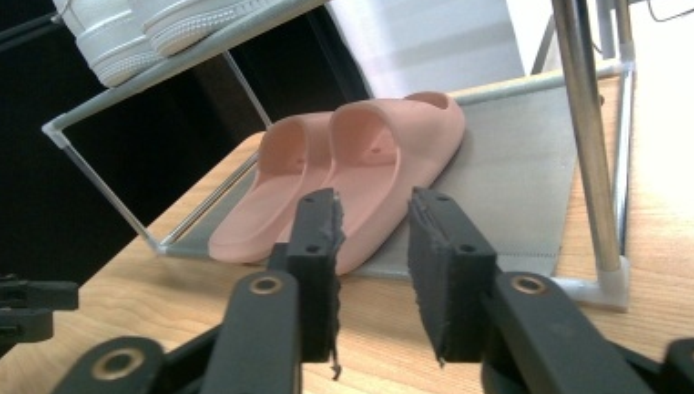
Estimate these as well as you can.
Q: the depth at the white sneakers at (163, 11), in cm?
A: Around 21.0 centimetres.
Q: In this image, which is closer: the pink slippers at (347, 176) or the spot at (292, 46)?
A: The pink slippers at (347, 176).
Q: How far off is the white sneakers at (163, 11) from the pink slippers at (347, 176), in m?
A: ~0.199 metres
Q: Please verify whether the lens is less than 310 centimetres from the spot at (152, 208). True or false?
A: True
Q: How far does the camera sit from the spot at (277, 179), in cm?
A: About 43.1 centimetres.
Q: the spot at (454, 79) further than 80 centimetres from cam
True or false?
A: True
